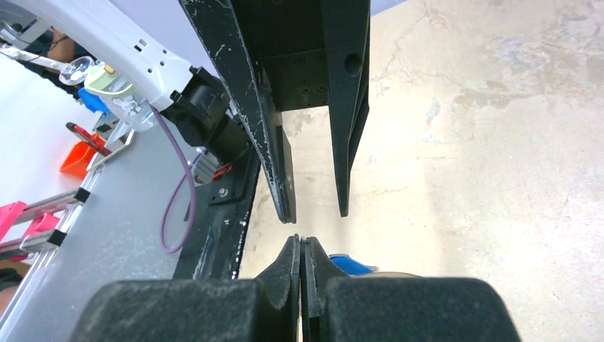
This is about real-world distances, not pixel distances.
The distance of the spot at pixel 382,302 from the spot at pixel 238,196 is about 43.9 centimetres.
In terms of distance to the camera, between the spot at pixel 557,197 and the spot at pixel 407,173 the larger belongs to the spot at pixel 407,173.
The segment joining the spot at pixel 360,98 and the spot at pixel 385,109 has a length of 28.4 centimetres.
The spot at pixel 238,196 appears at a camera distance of 45.8 centimetres.
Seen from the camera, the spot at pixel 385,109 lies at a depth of 42.1 centimetres.
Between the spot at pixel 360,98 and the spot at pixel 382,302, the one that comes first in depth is the spot at pixel 382,302.
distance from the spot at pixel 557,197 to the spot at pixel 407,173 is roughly 13.6 centimetres
